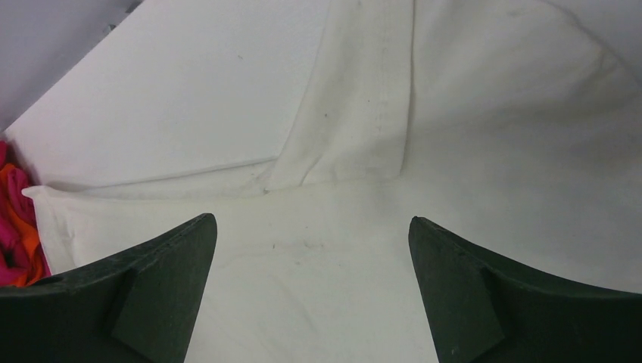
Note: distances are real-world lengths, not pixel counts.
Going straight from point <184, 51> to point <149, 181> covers 14.1 cm.
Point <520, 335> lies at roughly 6.8 cm from the camera.
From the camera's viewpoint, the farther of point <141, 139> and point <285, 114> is point <141, 139>.
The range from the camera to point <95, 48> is 33.5 cm.
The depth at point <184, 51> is 28.1 cm.
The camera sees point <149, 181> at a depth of 34.0 cm.
